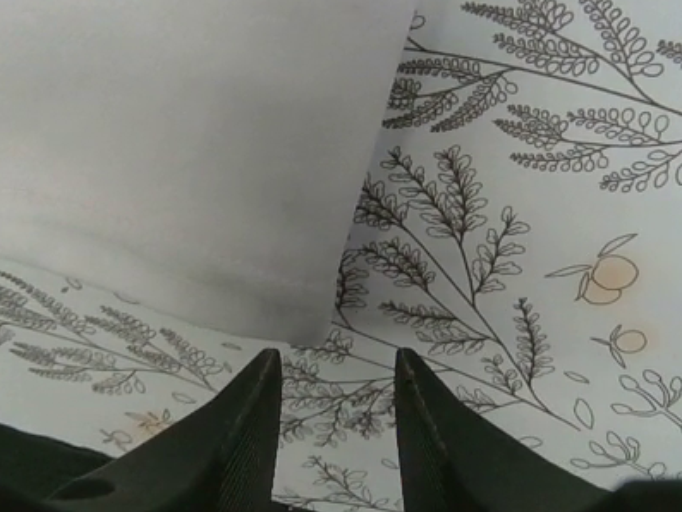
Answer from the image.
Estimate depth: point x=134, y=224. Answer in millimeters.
154 mm.

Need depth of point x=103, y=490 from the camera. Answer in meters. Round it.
0.07 m.

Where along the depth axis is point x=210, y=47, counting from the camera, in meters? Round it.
0.13 m.

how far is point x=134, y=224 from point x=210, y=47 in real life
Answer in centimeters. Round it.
5 cm.

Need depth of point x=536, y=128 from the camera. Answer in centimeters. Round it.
13 cm.

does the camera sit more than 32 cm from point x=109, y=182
Nope.

